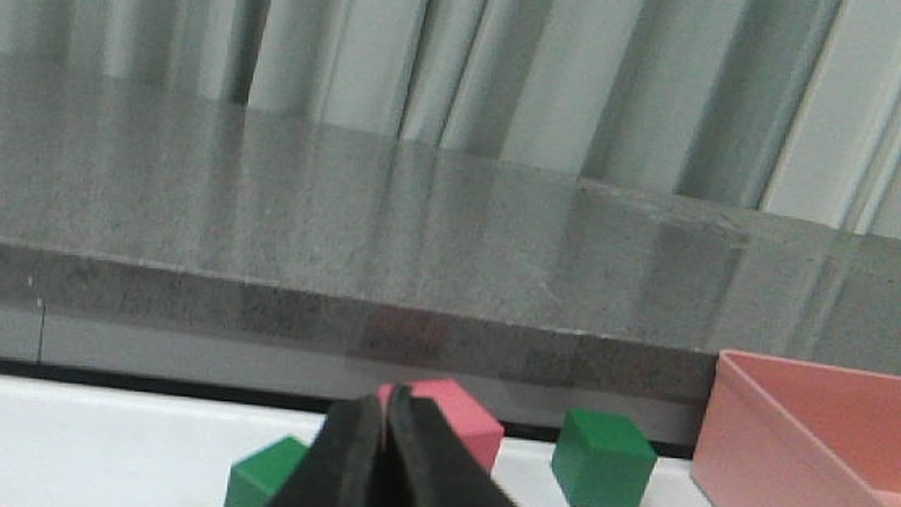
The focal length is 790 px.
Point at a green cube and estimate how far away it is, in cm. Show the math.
Location: (603, 460)
Edge pixels: (557, 446), (648, 478)
Apparent size = √((648 − 557)² + (478 − 446)²) = 96 px
Actual size ≈ 6.3 cm
Distance = focal length × actual size / apparent size = 790 × 6.3 / 96 = 51.8 cm
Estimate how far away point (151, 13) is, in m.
1.090
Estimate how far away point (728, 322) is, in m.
0.680
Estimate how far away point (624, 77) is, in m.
1.217
